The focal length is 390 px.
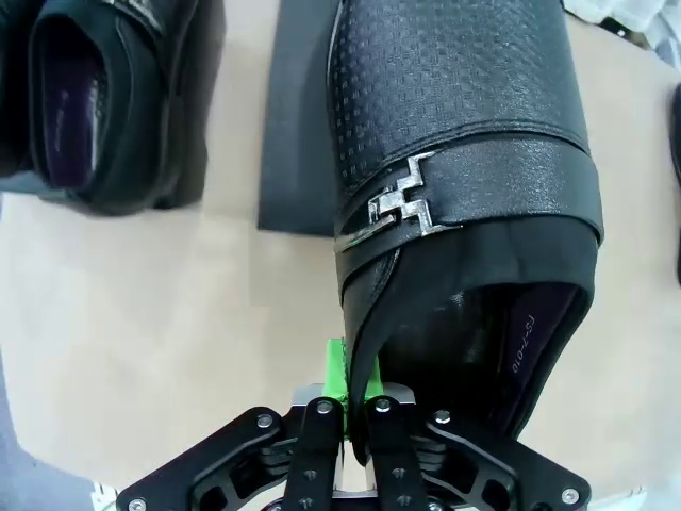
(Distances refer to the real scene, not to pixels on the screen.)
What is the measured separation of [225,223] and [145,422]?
0.213 m

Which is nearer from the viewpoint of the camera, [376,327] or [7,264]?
[376,327]

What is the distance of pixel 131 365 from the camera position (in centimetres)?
32.1

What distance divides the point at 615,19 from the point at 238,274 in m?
0.536

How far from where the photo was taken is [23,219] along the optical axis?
0.311m

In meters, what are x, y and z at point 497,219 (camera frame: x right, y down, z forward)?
(0.037, -0.009, 0.084)

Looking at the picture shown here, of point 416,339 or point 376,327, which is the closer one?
point 376,327

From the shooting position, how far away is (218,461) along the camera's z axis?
0.085 metres

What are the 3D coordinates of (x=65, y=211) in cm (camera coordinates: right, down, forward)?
(-27.2, -4.6, 31.4)

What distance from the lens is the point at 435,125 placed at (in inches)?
3.66

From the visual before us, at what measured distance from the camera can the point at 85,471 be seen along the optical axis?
32.0 centimetres

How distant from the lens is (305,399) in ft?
0.377

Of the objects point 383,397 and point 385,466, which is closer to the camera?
point 385,466

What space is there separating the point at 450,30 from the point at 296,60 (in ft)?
0.547

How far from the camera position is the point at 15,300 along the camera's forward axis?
313 mm

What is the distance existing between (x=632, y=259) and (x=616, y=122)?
15.4cm

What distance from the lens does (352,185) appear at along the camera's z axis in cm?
10.6
